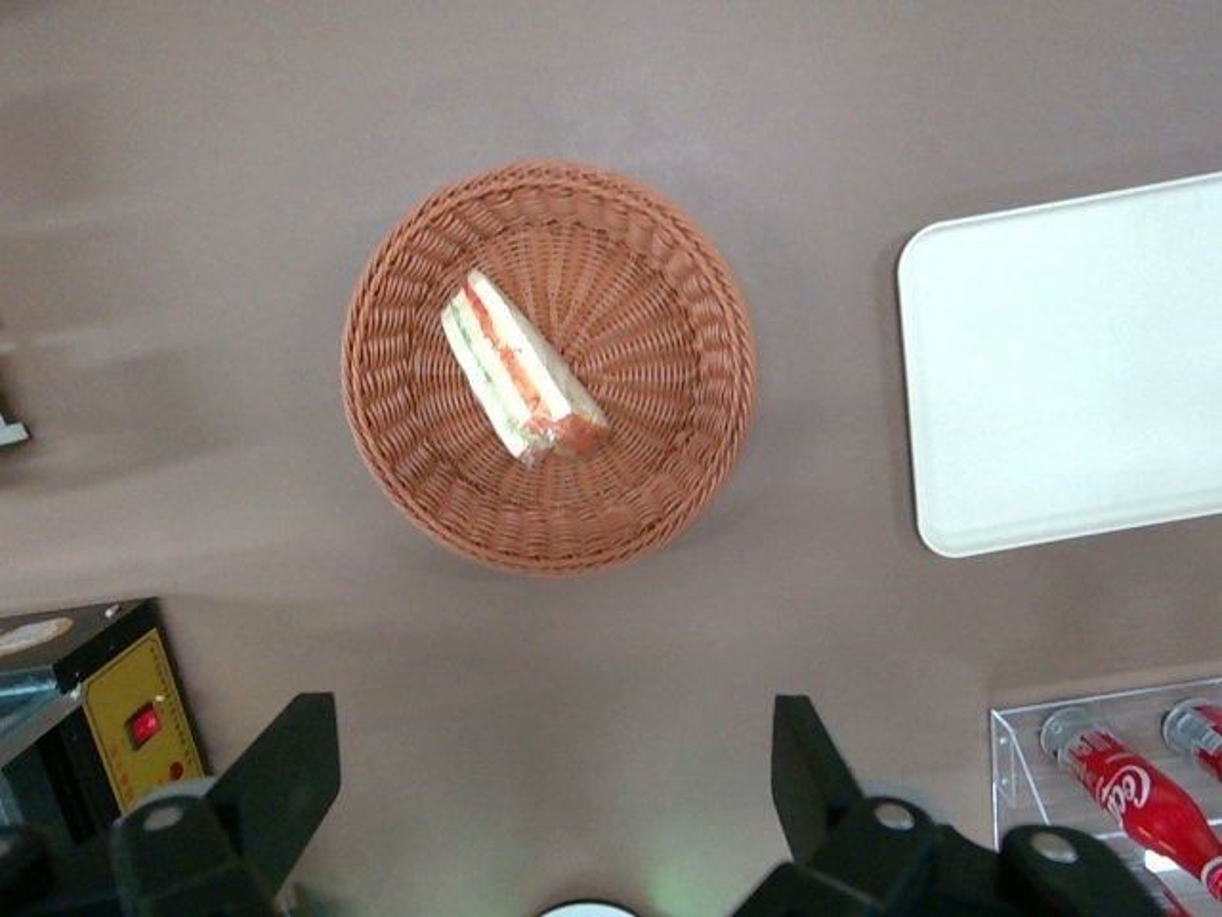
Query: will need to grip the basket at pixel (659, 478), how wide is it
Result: 29.2 cm
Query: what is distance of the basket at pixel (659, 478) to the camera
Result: It's roughly 57.5 cm from the lens.
